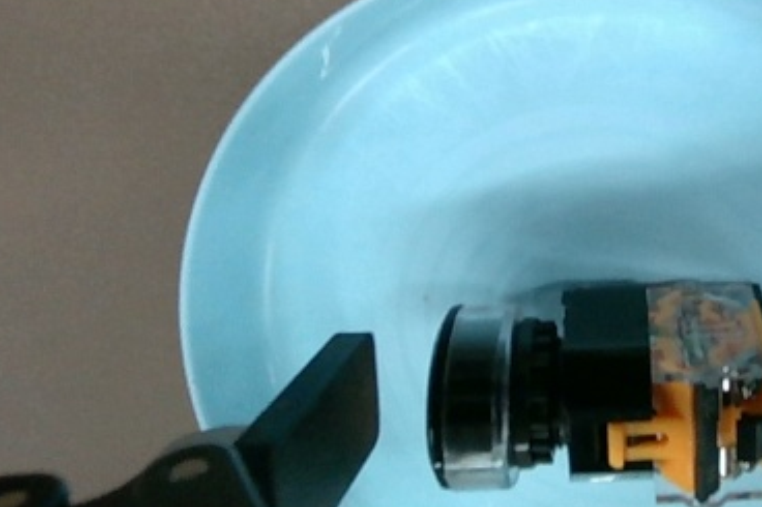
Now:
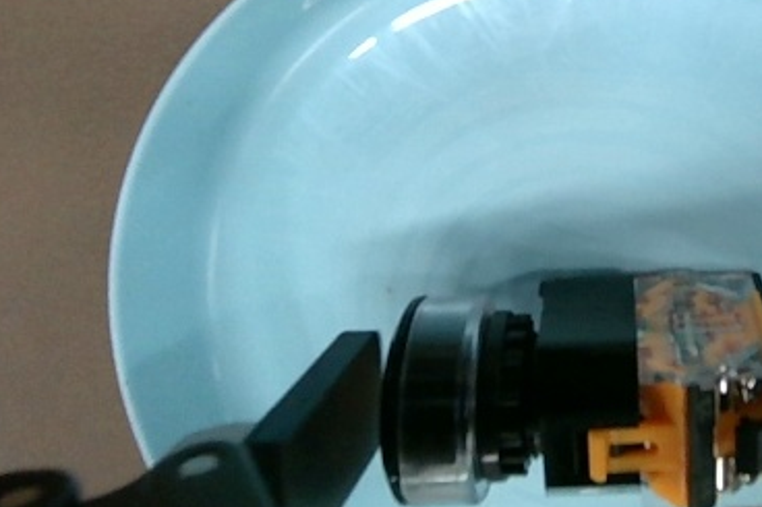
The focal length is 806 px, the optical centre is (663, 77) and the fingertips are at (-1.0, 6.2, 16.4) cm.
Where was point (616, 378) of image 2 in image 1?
[631, 378]
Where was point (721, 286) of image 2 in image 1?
[724, 296]
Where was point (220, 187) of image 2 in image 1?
[276, 209]
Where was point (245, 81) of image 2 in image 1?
[299, 114]
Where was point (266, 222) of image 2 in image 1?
[316, 240]
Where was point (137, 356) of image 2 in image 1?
[203, 361]
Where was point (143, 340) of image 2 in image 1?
[209, 346]
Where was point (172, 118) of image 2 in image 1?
[237, 150]
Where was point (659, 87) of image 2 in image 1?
[668, 117]
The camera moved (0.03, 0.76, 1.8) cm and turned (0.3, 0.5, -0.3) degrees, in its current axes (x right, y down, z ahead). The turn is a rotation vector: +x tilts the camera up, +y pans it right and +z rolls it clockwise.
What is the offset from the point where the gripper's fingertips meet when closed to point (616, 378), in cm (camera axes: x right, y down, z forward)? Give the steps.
Match in image 1: (631, 378)
Lens distortion: small
Without the rotation = (631, 378) rotated by (-0.3, -0.5, 0.3) degrees = (622, 383)
Parallax in x = 622 - 616 = 6 px, too small to triangulate
Estimated depth ≈ 12.9 cm
Right of the camera = (x - centre x) × depth / focal length = (616 - 663) × 12.9 / 806 = -0.8 cm
Down from the camera = (y - centre y) × depth / focal length = (378 - 77) × 12.9 / 806 = 4.8 cm
From the fingertips = (right, down, depth) - fingertips = (-0.8, 4.8, 12.9) - (-1.0, 6.2, 16.4) = (0.2, -1.4, -3.5) cm
Between the fingers? maybe
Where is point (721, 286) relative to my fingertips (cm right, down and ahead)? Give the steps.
Match in image 1: (724, 296)
Lens distortion: small
Without the rotation = (724, 296) rotated by (-0.3, -0.5, 0.3) degrees = (716, 301)
Parallax in y = 301 - 286 = 15 px
Pixels from centre = 301 - 77 = 224 px
Depth = (focal length × move down - pixels from centre × move ahead) / parallax = (806 × 0.76 - 224 × 1.8) / 15 = (612.56 - 403.2) / 15 = 209.36 / 15 = 14.0 cm
Right of the camera = (x - centre x) × depth / focal length = (721 - 663) × 14.0 / 806 = 1.0 cm
Down from the camera = (y - centre y) × depth / focal length = (286 - 77) × 14.0 / 806 = 3.6 cm
From the fingertips = (right, down, depth) - fingertips = (1.0, 3.6, 14.0) - (-1.0, 6.2, 16.4) = (2.0, -2.6, -2.4) cm
Between the fingers? no
